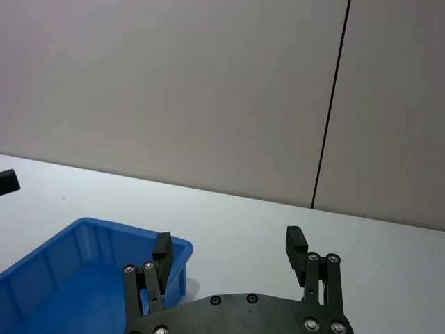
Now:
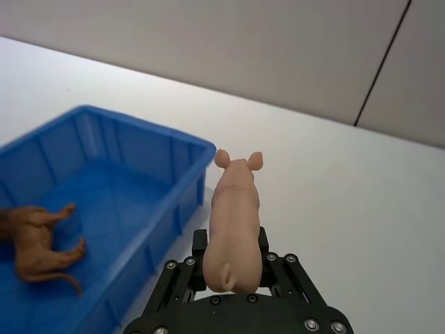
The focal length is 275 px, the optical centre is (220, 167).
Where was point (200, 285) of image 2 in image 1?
out of view
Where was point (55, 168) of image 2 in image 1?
[57, 275]
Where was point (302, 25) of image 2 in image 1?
[255, 135]
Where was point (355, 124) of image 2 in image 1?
[312, 207]
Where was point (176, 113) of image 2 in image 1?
[159, 212]
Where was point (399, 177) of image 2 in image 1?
[350, 251]
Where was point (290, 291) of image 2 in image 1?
on the gripper
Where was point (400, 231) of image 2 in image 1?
[353, 300]
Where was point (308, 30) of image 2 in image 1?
[260, 139]
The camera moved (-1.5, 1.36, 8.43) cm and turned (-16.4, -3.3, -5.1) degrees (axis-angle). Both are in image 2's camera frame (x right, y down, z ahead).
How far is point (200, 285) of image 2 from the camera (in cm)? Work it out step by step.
Match in image 1: out of view, so can't triangulate
Depth by eye ≈ 14.0 cm
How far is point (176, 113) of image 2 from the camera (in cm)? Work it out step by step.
Match in image 1: (159, 212)
Lens distortion: small
Without the rotation = (159, 212) rotated by (16.4, 3.3, 5.1) degrees = (175, 128)
Disparity in y = 128 − 113 = 15 px
Pixels from centre = 128 − 167 = -39 px
Depth = (focal length × move down − pixels from centre × move ahead) / disparity = (275 × 1.36 − (-39) × 8.43) / 15 = (374 − (-328.77)) / 15 = 702.77 / 15 = 46.9 cm
